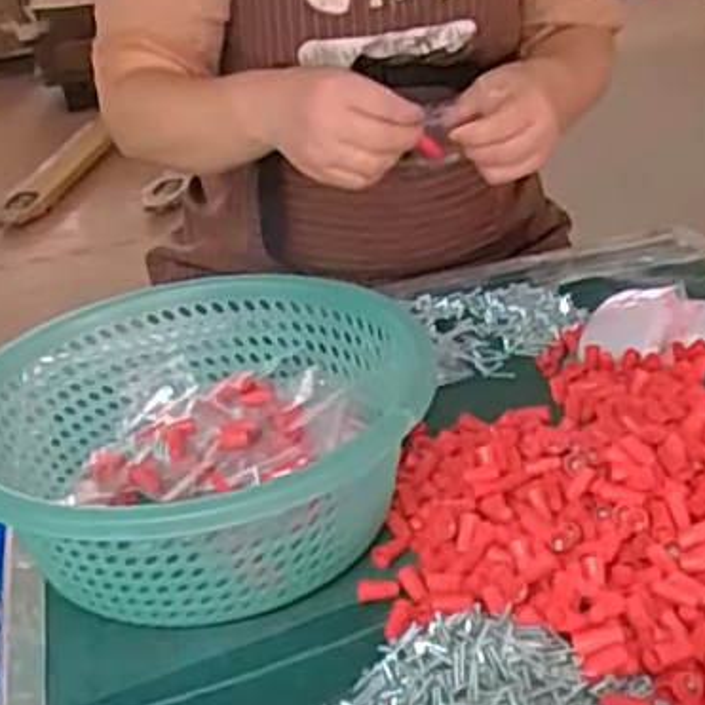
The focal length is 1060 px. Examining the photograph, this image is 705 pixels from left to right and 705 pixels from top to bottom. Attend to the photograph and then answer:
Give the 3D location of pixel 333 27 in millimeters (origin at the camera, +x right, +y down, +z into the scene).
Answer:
(-17, -297, 983)

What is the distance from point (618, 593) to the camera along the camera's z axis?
50.7 centimetres

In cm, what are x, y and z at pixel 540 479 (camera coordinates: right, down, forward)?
(11.1, 7.5, 62.2)

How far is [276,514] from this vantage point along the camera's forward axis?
20.00 inches

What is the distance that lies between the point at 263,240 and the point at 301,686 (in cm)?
63.6

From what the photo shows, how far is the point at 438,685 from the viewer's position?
0.47 metres

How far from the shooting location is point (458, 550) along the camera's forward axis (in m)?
0.57

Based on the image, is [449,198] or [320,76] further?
[449,198]

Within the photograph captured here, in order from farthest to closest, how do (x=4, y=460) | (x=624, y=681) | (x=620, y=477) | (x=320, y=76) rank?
(x=320, y=76)
(x=4, y=460)
(x=620, y=477)
(x=624, y=681)

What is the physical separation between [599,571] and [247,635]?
0.19 meters

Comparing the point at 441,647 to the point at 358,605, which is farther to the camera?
the point at 358,605

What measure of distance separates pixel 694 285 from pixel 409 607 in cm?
45.7

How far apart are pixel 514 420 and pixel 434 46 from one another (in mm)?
458

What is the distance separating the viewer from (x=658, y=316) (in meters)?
0.79

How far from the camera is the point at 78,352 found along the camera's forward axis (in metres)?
0.71

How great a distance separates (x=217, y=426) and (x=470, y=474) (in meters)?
0.17

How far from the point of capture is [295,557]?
0.55 m

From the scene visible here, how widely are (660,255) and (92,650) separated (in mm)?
634

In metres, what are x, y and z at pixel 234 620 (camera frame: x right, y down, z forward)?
(-0.063, 0.144, 0.562)

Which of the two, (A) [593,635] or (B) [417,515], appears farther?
(B) [417,515]

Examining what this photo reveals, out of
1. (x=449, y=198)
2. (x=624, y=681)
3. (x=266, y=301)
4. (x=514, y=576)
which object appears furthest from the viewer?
(x=449, y=198)

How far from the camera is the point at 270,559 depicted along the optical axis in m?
0.54

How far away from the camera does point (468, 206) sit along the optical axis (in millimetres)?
1057
